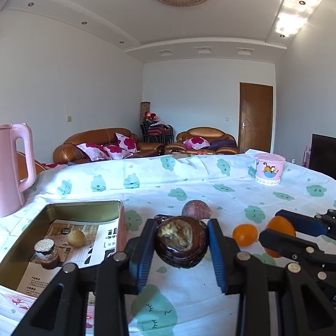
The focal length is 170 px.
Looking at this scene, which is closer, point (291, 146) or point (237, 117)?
point (291, 146)

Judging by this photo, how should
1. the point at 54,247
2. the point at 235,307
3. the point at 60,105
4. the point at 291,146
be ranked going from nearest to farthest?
the point at 235,307 < the point at 54,247 < the point at 60,105 < the point at 291,146

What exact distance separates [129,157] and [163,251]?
8.782 ft

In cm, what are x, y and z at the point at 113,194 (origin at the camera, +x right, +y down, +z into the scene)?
(-13.7, 6.3, 41.3)

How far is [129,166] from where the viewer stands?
0.48 meters

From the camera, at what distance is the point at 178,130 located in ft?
14.60

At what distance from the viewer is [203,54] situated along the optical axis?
359.3cm

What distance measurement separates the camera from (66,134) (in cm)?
239.7

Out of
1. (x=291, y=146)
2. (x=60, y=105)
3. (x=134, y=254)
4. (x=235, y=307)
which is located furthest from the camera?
(x=291, y=146)

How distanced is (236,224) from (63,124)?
2.83 metres

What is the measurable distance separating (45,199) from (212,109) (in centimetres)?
429.9

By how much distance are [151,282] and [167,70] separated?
4925mm

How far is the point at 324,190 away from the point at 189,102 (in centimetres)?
428.0

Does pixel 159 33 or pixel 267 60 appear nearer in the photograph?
pixel 159 33

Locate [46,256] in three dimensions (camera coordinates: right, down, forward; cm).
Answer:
(-15.9, 10.7, 15.7)

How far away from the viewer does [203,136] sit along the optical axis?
3821mm

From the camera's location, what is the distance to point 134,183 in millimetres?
458

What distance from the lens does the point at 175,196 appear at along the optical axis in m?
0.41

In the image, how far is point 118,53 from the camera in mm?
3243

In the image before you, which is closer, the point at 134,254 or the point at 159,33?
the point at 134,254

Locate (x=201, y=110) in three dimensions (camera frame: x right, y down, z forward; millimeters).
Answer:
(829, -1474, 4182)

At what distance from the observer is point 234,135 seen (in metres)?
4.07

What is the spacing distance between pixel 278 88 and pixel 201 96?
1995 mm
